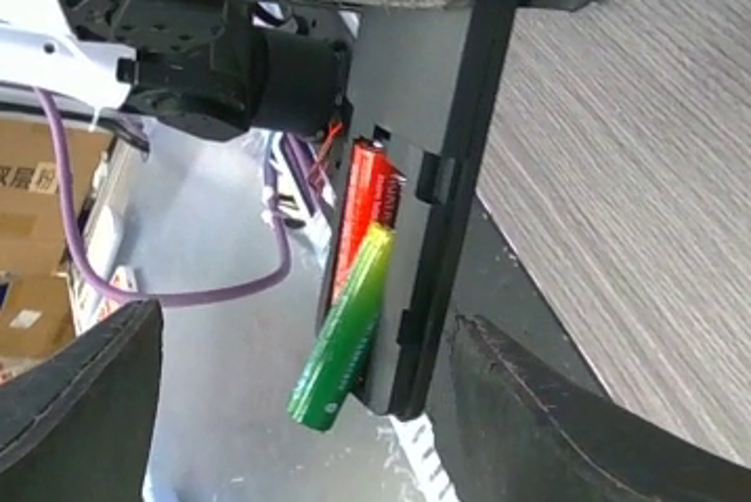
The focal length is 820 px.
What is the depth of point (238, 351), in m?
0.621
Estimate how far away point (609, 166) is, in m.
0.348
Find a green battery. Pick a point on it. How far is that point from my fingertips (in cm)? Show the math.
Where the fingertips would meet: pixel (304, 319), depth ≈ 14.9 cm
Green battery: pixel (338, 358), depth ≈ 15.5 cm
Forward = object depth − fingertip depth = 15.5 − 14.9 = 0.6 cm
Right of the fingertips ≈ 0.6 cm
Down from the fingertips ≈ 0.8 cm
Total distance = √(forward² + right² + down²) = √(0.6² + 0.6² + 0.8²) = 1.2 cm
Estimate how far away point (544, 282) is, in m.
0.374
